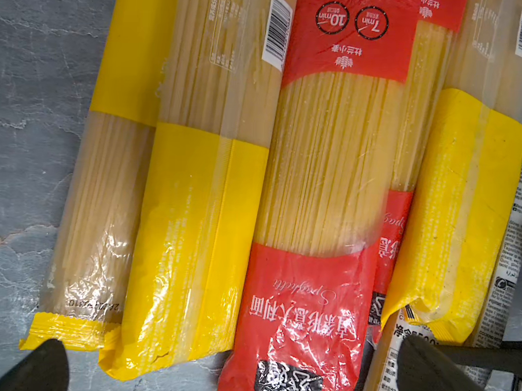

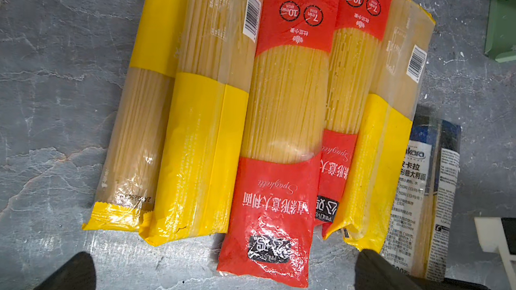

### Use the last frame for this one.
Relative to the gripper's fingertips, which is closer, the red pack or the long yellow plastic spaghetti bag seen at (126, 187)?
the long yellow plastic spaghetti bag

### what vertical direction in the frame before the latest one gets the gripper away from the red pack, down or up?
up

